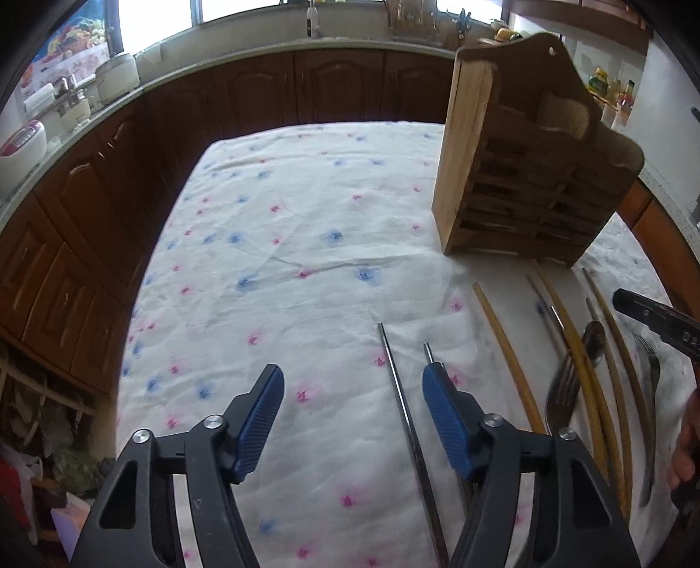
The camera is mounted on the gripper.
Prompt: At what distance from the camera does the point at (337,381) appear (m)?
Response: 0.140 metres

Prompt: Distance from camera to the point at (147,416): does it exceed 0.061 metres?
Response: yep

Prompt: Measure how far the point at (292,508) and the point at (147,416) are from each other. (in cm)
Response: 10.5 centimetres

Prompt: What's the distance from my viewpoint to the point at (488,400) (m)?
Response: 0.133 metres

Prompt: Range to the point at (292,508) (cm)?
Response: 10.2 centimetres

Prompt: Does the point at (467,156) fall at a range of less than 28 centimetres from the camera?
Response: yep

